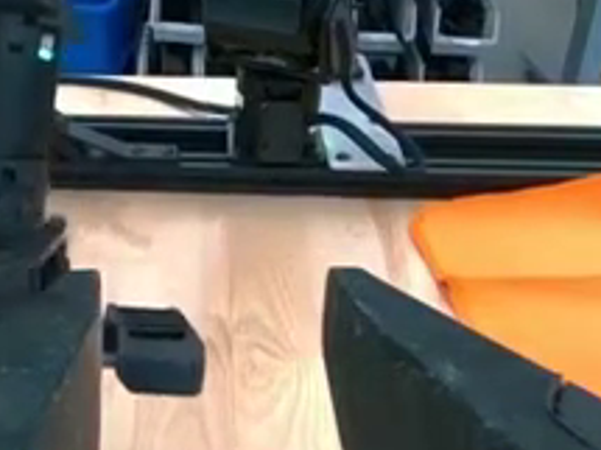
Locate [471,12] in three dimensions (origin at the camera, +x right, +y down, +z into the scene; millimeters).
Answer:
(398, -515, 2265)

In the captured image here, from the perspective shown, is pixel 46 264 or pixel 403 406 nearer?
pixel 403 406

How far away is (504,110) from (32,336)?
2.227 ft

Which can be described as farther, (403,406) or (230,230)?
(230,230)

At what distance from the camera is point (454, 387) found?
78 millimetres

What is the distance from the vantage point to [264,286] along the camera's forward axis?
0.528 m

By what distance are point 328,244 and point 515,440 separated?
50.0 centimetres

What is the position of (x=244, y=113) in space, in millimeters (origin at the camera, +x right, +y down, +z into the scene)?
(-39, -74, 601)

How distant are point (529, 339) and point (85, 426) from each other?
17.43 inches

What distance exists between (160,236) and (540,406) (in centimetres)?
49.7

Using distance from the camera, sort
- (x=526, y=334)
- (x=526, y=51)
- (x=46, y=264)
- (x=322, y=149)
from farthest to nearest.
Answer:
1. (x=526, y=51)
2. (x=322, y=149)
3. (x=526, y=334)
4. (x=46, y=264)

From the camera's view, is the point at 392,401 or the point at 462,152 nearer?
the point at 392,401

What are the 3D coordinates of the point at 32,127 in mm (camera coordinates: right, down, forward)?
(-87, -31, 281)

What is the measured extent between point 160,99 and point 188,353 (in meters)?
0.406

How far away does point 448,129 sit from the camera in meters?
0.677

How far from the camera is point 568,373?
490 millimetres

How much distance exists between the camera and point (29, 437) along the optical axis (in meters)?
0.064

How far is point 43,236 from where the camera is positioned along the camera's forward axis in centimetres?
28.9

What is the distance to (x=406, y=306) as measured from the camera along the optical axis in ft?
0.320

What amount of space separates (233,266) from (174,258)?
0.117ft

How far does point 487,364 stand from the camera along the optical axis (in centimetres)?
8.3

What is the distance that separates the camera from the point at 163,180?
0.598 metres

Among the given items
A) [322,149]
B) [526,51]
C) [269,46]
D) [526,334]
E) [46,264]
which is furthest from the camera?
[526,51]
